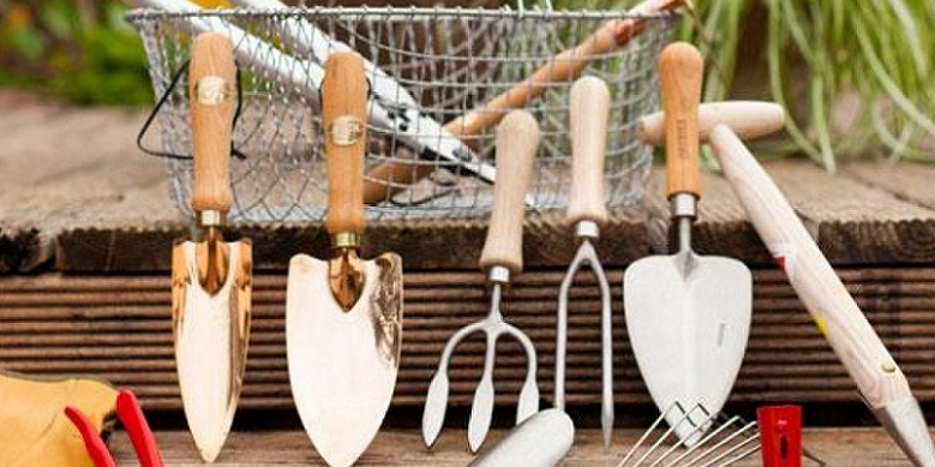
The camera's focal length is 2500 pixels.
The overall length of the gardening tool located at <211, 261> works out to 30 centimetres.
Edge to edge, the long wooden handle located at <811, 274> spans 3 centimetres.
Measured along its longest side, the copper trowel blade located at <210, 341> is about 15 centimetres.
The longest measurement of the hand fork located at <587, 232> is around 27 centimetres.
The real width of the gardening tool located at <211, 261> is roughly 6 centimetres.
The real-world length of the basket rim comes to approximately 40 centimetres.
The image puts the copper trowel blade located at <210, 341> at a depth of 172 centimetres.
